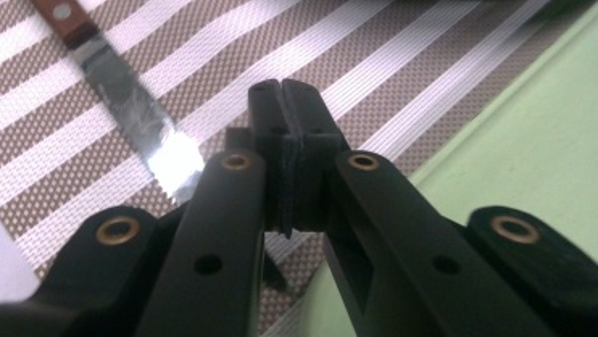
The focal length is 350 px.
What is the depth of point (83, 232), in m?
0.062
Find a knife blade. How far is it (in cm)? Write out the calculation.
Position in the image: (115, 99)
Edges: (84, 79), (119, 53)
Size in the image = √((119 − 84)² + (79 − 53)²) = 44 px
Actual size ≈ 1.5 cm
Distance = focal length × actual size ÷ size in the image = 350 × 1.5 ÷ 44 = 11.9 cm
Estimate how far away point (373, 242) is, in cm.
6.2
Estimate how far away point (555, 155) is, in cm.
11.4
